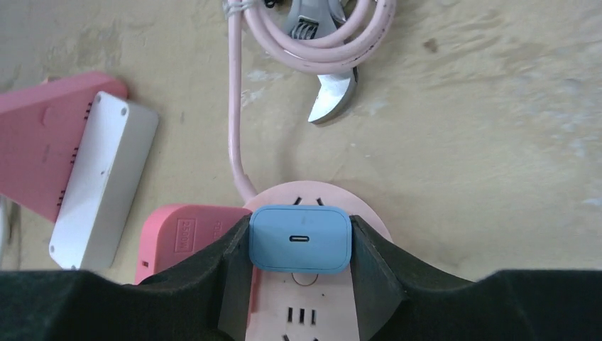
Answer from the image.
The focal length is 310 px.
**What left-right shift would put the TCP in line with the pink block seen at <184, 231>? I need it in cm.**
5.0 to the left

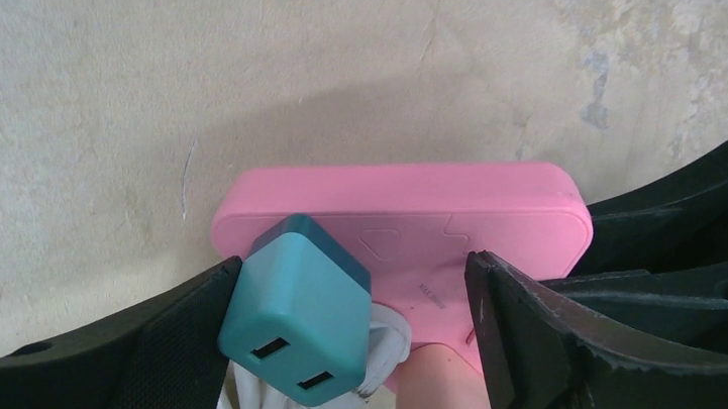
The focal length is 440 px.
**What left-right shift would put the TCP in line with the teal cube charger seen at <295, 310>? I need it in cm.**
1.5 to the left

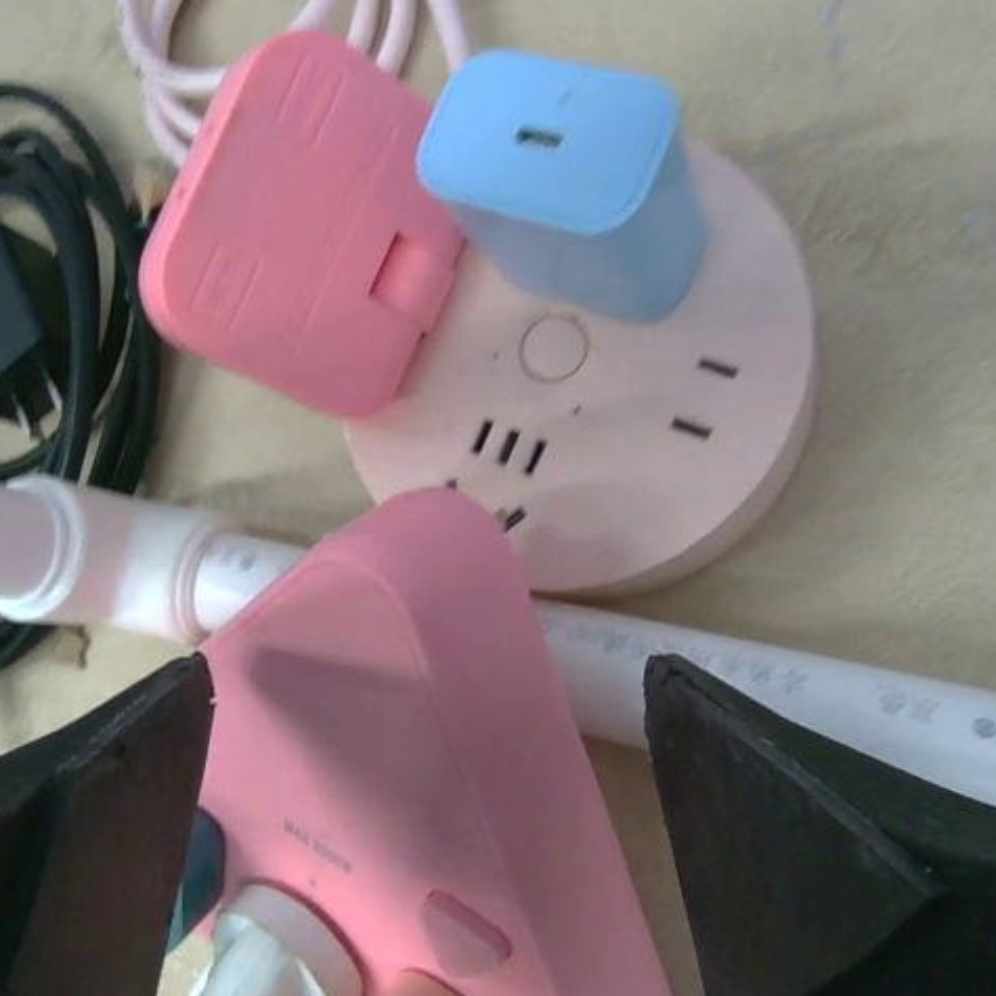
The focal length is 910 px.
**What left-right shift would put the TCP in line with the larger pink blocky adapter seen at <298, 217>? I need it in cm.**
2.4 to the left

